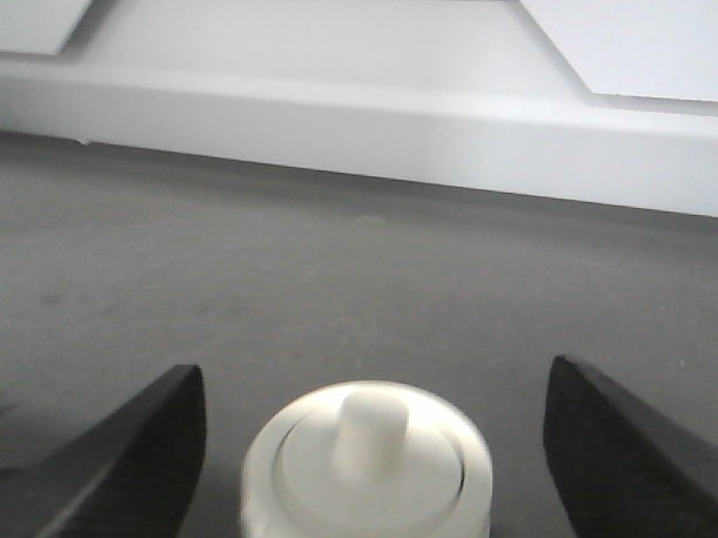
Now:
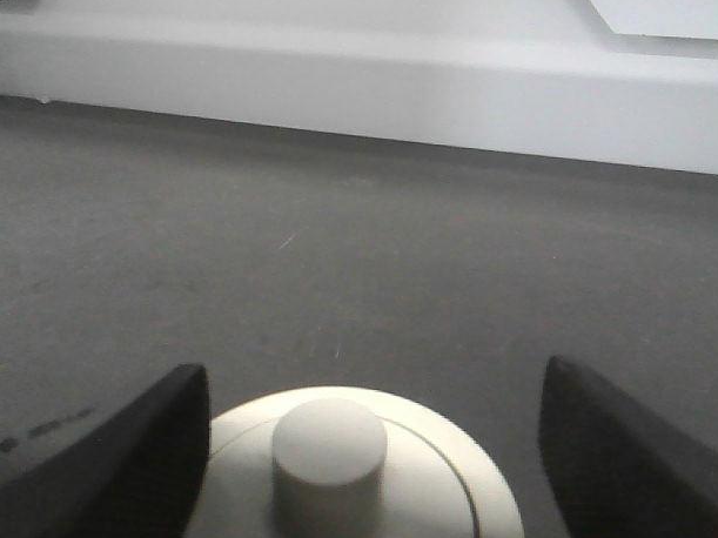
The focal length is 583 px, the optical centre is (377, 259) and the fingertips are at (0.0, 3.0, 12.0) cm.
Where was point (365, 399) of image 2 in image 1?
[390, 392]
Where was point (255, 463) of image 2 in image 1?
[324, 427]
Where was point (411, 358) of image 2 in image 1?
[419, 371]
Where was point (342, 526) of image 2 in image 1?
[378, 462]
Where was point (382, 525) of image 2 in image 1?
[404, 462]
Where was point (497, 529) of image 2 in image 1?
[476, 474]
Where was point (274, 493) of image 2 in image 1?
[336, 443]
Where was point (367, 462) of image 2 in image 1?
[398, 420]
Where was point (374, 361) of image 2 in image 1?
[388, 373]
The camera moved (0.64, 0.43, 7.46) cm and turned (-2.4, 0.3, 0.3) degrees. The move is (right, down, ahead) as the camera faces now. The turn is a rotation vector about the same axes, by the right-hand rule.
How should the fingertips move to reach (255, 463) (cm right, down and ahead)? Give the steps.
In image 1: (324, 427)
Lens distortion: small
Corrected for the turn = (324, 427) rotated by (2.4, -0.3, -0.3) degrees = (322, 401)
Disparity in x = 322 - 255 = 67 px
Pixels from centre = 322 - 377 = -55 px
Depth = (focal length · move right - pixels from centre · move ahead) / disparity = (583 · 0.64 - (-55) · 7.46) / 67 = (373.12 - (-410.3)) / 67 = 783.42 / 67 = 11.7 cm
Right of the camera = (x - centre x) · depth / focal length = (255 - 377) · 11.7 / 583 = -2.4 cm
Down from the camera = (y - centre y) · depth / focal length = (463 - 259) · 11.7 / 583 = 4.1 cm
From the fingertips = (right, down, depth) - fingertips = (-2.4, 4.1, 11.7) - (0.0, 3.0, 12.0) = (-2.4, 1.1, -0.3) cm
Would closing now pinch that exact spot? maybe
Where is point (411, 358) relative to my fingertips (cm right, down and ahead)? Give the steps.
In image 1: (419, 371)
Lens distortion: small, but the parallax is too slight for a reliable depth
Estimated depth ≈ 30.0 cm
Right of the camera = (x - centre x) · depth / focal length = (411 - 377) · 30.0 / 583 = 1.7 cm
Down from the camera = (y - centre y) · depth / focal length = (358 - 259) · 30.0 / 583 = 5.1 cm
From the fingertips = (right, down, depth) - fingertips = (1.7, 5.1, 30.0) - (0.0, 3.0, 12.0) = (1.7, 2.1, 18.0) cm
Would closing now pinch that exact spot? no
